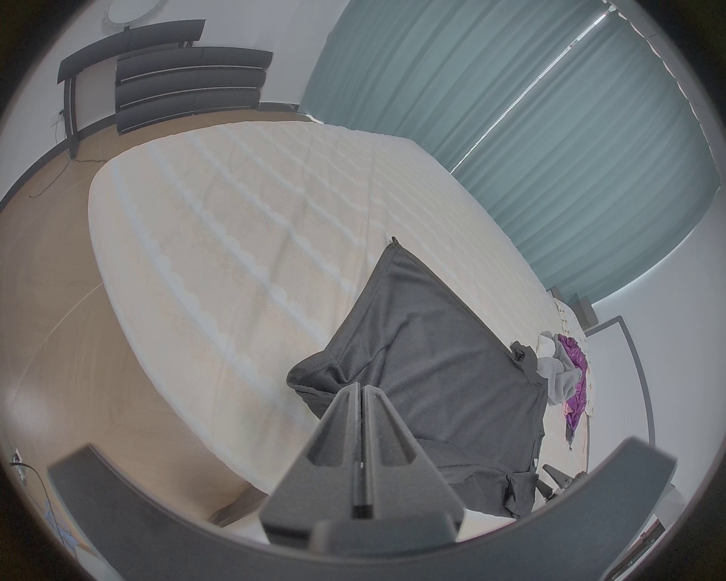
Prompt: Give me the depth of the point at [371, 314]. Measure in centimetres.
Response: 24.3 cm.

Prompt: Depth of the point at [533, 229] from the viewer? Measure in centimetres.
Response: 115.1 cm.

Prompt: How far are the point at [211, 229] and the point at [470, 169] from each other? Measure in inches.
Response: 62.9 in.

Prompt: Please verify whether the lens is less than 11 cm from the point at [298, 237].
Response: No.

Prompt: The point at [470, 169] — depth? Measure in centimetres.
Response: 117.6 cm.

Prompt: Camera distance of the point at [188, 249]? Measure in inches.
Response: 6.8 in.

